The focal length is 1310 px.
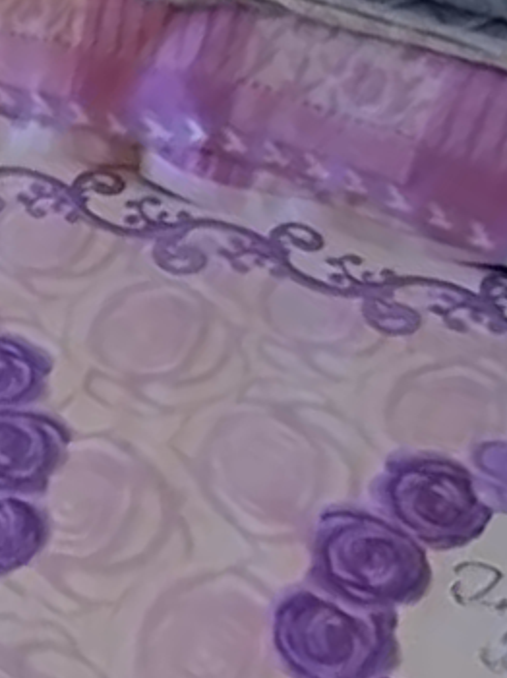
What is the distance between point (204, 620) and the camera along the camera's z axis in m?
0.749

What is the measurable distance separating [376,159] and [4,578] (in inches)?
15.58

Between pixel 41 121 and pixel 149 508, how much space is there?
338 millimetres

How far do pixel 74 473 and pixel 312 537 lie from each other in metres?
0.147

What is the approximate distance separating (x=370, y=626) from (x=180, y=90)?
0.409 metres

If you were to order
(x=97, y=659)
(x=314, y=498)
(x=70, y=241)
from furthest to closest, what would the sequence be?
1. (x=70, y=241)
2. (x=314, y=498)
3. (x=97, y=659)

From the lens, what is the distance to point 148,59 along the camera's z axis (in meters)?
0.941

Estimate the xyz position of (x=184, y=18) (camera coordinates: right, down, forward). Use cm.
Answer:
(-4.9, -22.9, 91.7)

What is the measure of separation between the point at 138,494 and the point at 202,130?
301 millimetres

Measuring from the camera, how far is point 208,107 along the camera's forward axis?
0.952 meters

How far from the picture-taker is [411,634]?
754mm

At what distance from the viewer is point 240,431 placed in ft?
2.730

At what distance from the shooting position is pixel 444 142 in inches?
36.31

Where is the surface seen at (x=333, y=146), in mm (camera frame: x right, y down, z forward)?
(58, -139, 941)

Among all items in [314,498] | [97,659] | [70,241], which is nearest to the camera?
[97,659]

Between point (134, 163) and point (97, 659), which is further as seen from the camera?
point (134, 163)

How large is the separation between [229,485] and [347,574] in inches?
3.38

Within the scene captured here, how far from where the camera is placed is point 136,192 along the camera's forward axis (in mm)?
971

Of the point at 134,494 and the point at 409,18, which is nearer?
the point at 134,494

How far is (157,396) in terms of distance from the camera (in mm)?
846

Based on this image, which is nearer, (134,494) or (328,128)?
(134,494)

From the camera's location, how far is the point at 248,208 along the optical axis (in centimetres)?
97.0

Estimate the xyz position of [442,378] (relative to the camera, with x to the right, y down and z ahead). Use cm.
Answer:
(12.3, 2.5, 88.3)
